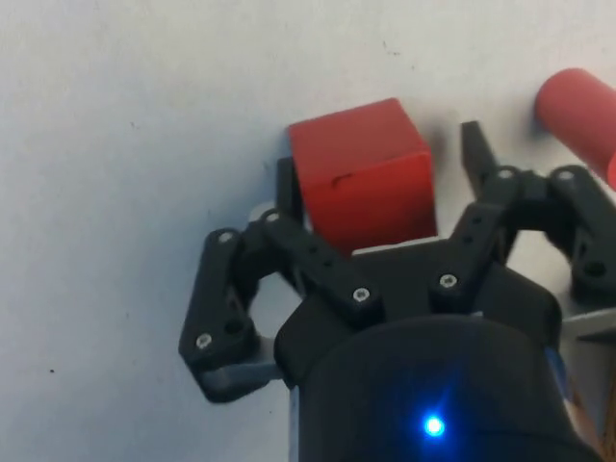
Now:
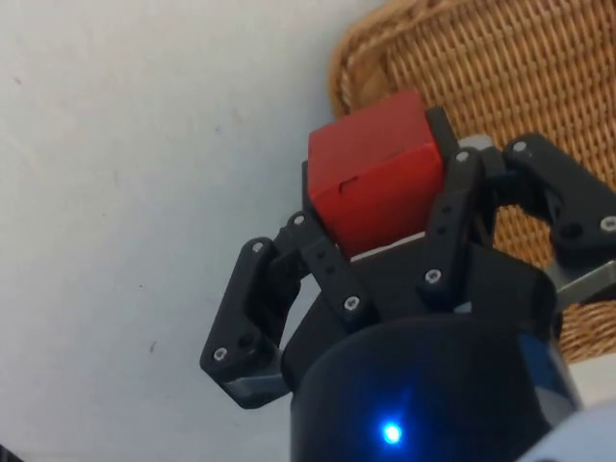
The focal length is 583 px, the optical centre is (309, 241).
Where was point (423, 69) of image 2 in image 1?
out of view
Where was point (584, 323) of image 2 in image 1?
out of view
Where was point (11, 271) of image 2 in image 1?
out of view
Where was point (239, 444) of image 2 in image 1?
out of view
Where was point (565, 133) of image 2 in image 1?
out of view
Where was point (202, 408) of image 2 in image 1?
out of view
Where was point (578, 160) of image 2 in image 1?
out of view
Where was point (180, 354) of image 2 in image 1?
out of view
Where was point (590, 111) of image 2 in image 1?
out of view
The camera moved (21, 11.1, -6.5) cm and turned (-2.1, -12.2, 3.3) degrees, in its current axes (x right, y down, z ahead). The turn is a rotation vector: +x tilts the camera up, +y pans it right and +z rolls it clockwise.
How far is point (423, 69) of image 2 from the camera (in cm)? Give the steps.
In image 1: out of view, so can't triangulate
Depth ≈ 34.7 cm
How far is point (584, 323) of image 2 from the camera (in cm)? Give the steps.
In image 1: out of view, so can't triangulate
Depth ≈ 43.7 cm
